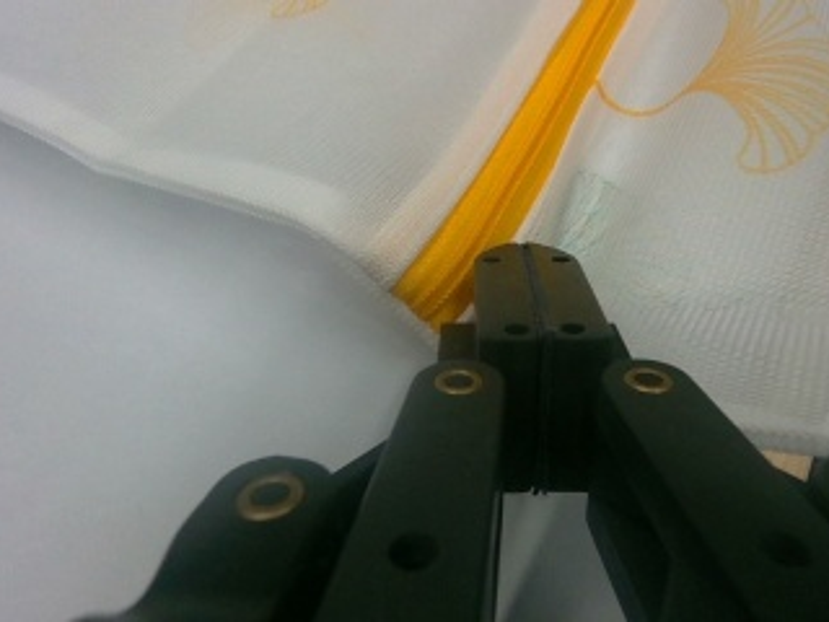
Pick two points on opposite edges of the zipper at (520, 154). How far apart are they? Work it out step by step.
Physical span ≈ 1.3 cm
Edge pixels: (499, 140), (548, 173)
Apparent span = √((548 - 499)² + (173 - 140)²) = 59 px
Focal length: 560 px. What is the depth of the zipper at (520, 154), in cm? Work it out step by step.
Distance from the camera = focal length × physical span / apparent span = 560 × 1.3 / 59 = 12.3 cm
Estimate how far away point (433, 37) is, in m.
0.143
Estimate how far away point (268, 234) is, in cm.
12.2
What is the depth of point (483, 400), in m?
0.068
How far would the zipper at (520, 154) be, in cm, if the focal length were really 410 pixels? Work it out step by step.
Distance from the camera = focal length × physical span / apparent span = 410 × 1.3 / 59 = 9.0 cm
